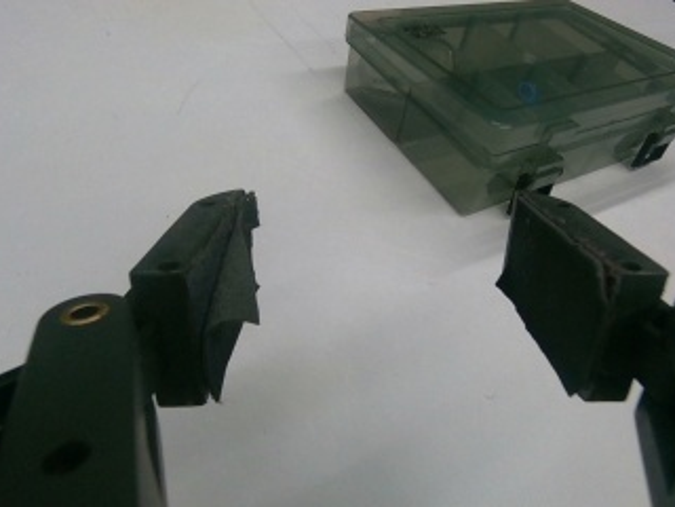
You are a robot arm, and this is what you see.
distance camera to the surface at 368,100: 10.9 inches.
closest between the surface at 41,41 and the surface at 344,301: The surface at 344,301.
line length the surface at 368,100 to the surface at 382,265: 4.7 inches.
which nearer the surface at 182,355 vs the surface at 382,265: The surface at 182,355.
